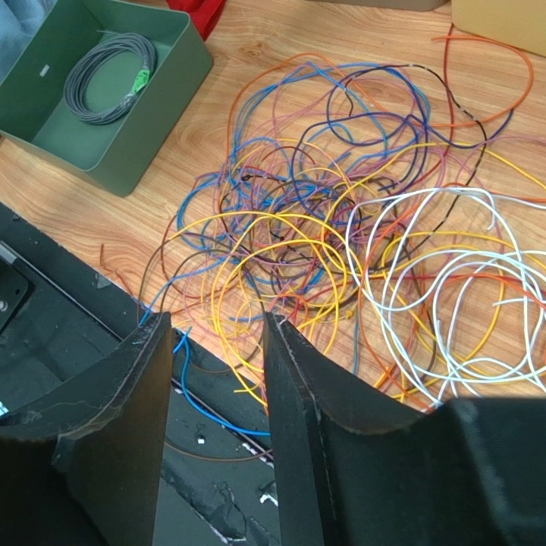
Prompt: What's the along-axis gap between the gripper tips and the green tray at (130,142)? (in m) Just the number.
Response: 0.305

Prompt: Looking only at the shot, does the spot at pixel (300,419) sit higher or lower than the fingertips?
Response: lower

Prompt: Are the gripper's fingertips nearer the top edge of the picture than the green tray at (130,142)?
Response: no

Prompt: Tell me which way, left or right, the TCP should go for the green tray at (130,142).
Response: left

